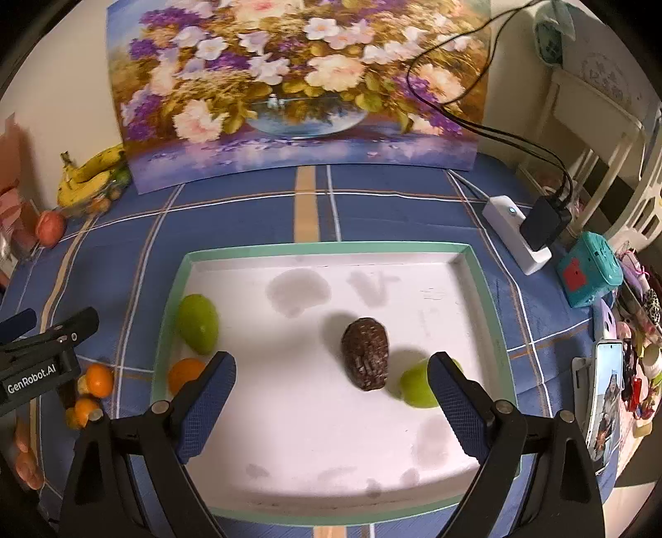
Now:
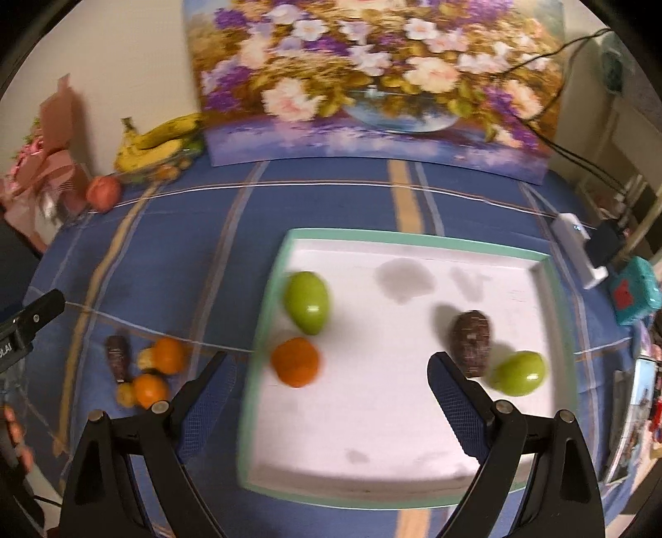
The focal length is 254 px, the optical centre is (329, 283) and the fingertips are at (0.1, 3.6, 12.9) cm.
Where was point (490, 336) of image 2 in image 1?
[387, 344]
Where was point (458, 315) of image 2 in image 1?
[349, 324]
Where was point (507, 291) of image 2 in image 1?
[420, 289]
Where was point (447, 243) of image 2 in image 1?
[343, 247]
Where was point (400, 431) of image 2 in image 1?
[298, 446]
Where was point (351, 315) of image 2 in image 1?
[241, 333]
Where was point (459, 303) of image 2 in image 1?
[357, 310]
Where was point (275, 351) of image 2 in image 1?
[170, 373]
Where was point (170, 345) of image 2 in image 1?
[99, 371]
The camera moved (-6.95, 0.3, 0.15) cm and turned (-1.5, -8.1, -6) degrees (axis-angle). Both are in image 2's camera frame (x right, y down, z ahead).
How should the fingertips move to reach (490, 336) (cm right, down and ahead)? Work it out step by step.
Same point in image 1: (387, 344)
Lens distortion: too large to triangulate
Depth by eye ≈ 17.6 cm
Right of the camera ≈ 13.2 cm
Down from the camera ≈ 4.3 cm
From the fingertips = (right, down, depth) − fingertips = (13.2, 4.3, 17.6) − (0.1, 3.6, 12.9) = (13.1, 0.7, 4.7) cm
Would closing now pinch that exact spot? no
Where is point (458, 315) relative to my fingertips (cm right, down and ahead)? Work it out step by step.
Same point in image 1: (349, 324)
Lens distortion: too large to triangulate
Depth by eye ≈ 19.5 cm
Right of the camera ≈ 10.9 cm
Down from the camera ≈ 2.7 cm
From the fingertips = (right, down, depth) − fingertips = (10.9, 2.7, 19.5) − (0.1, 3.6, 12.9) = (10.8, -0.9, 6.6) cm
Would closing now pinch that exact spot? no
